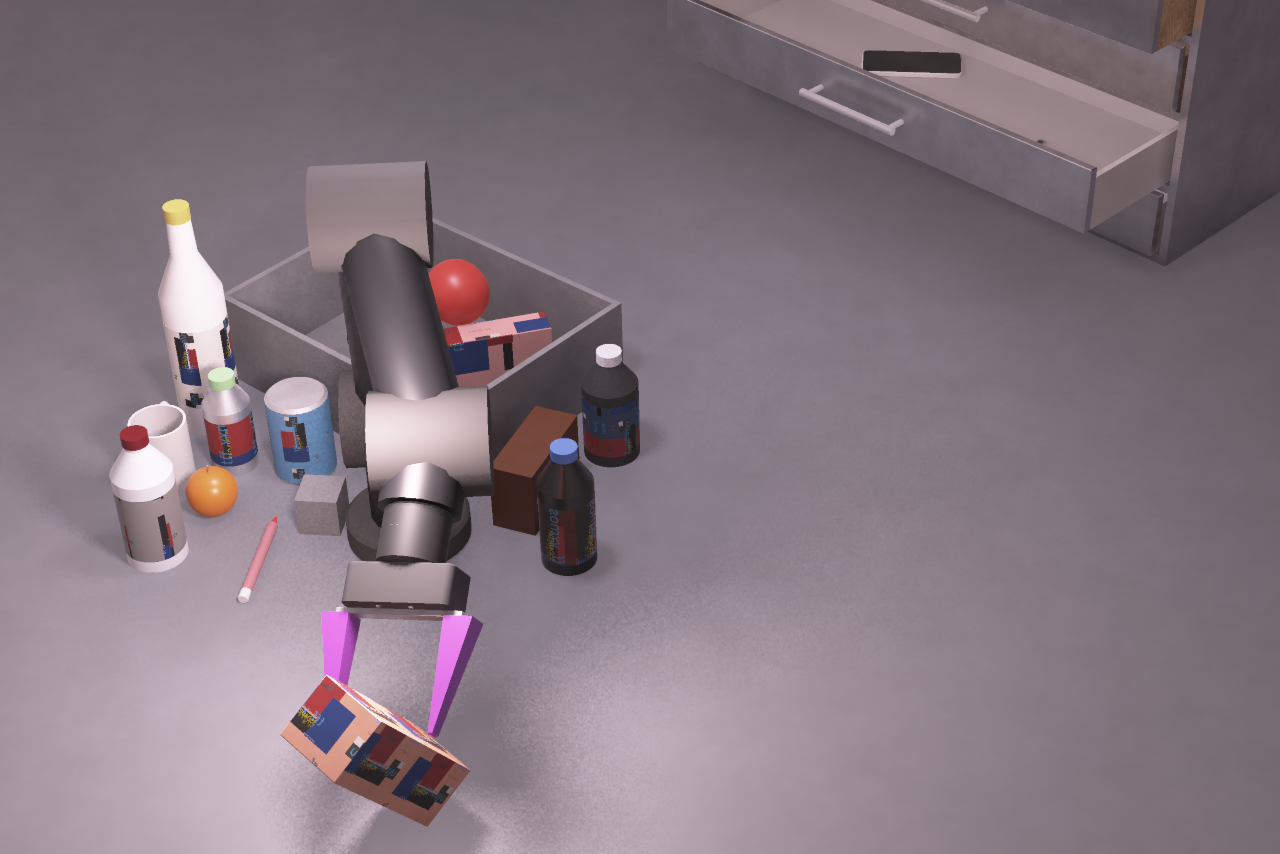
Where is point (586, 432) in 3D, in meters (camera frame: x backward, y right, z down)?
(-2.484, -0.063, 0.007)

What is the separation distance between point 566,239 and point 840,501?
0.682 metres

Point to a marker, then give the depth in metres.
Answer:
(258, 561), 2.349 metres

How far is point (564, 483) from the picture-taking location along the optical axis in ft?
7.446

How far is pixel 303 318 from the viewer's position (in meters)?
2.716

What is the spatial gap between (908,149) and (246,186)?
96.2 centimetres

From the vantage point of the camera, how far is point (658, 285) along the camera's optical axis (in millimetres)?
2815

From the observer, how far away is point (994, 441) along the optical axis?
2.521 meters

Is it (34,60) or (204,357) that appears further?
(34,60)

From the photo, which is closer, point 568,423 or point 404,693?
point 404,693

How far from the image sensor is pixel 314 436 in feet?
8.006

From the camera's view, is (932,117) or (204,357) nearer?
(204,357)

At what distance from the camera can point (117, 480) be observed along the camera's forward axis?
2.291 metres

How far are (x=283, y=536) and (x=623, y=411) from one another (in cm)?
41.8

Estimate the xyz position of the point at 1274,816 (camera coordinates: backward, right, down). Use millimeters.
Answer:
(-2028, 614, 377)

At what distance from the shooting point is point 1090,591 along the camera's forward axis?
2.298 meters

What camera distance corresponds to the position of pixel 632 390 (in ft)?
8.023

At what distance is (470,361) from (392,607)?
63.9 centimetres
